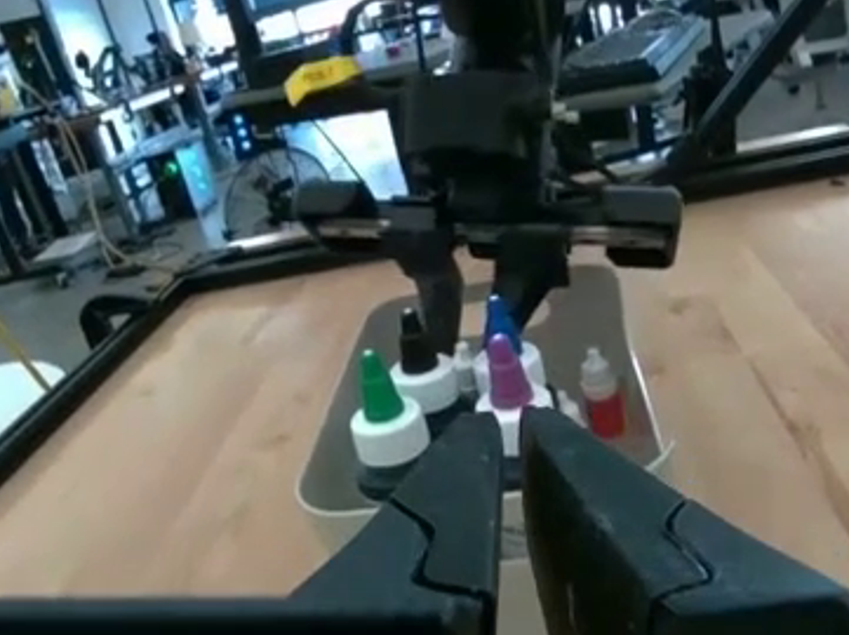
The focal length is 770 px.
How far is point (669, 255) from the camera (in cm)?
35.1
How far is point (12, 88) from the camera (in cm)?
416.9
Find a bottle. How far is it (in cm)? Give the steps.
Pixel: (389, 429)
Edges: (350, 429), (422, 418)
Apparent size = √((422 - 350)² + (429 - 418)²) = 73 px
Physical size ≈ 2.6 cm
Depth = focal length · physical size / apparent size = 770 · 2.6 / 73 = 27.4 cm
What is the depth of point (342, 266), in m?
0.784
